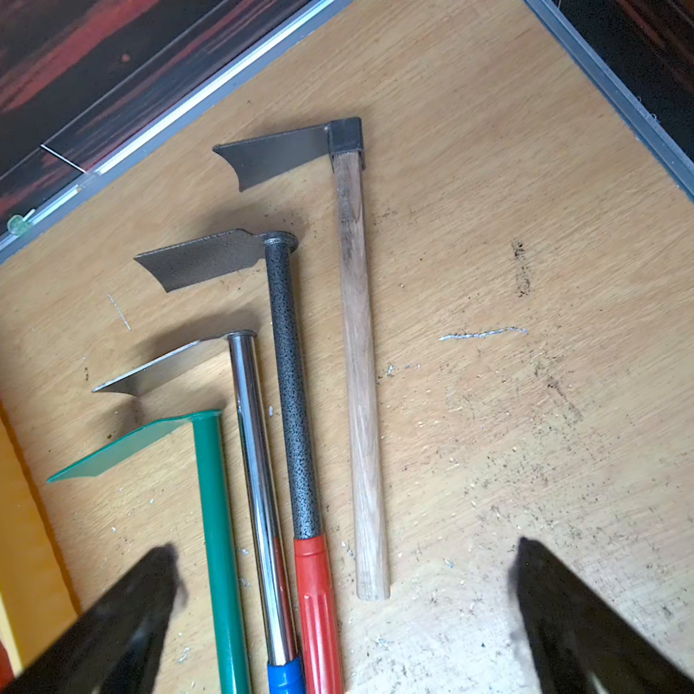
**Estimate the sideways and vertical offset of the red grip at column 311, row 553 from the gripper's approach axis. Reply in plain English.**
The sideways and vertical offset from the gripper's axis to the red grip at column 311, row 553 is 2.0 centimetres left and 17.4 centimetres down.

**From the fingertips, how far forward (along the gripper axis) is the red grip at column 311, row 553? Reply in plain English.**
Along where the gripper points, the separation between its tips and the red grip at column 311, row 553 is 13.3 centimetres.

